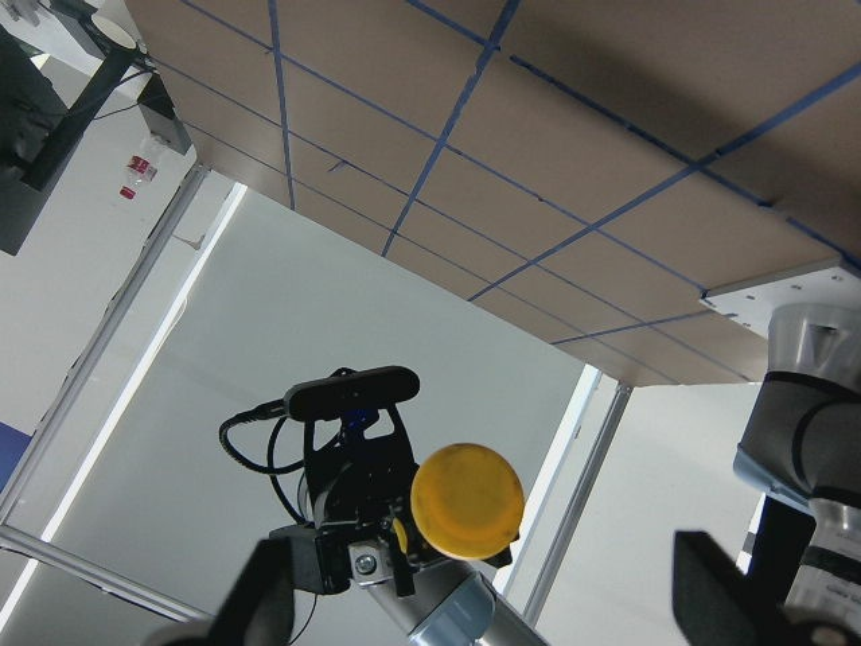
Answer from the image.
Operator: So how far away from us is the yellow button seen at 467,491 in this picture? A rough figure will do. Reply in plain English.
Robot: Relative to the camera, the yellow button seen at 467,491 sits at a depth of 214 mm.
